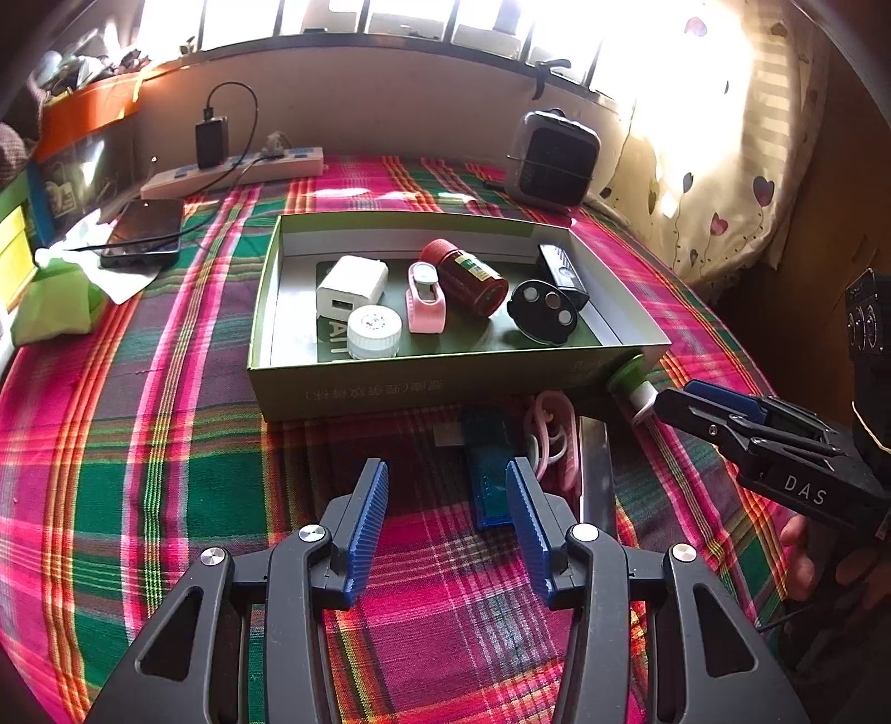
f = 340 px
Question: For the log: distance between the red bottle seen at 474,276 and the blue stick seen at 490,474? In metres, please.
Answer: 0.115 m

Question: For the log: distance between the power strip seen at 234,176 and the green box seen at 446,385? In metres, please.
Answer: 0.392 m

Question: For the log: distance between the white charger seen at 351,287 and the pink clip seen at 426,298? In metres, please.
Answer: 0.043 m

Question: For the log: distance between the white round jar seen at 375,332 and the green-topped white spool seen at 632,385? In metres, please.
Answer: 0.145 m

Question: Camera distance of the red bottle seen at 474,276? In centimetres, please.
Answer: 19.4 cm

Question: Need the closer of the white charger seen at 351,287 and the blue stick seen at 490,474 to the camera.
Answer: The blue stick

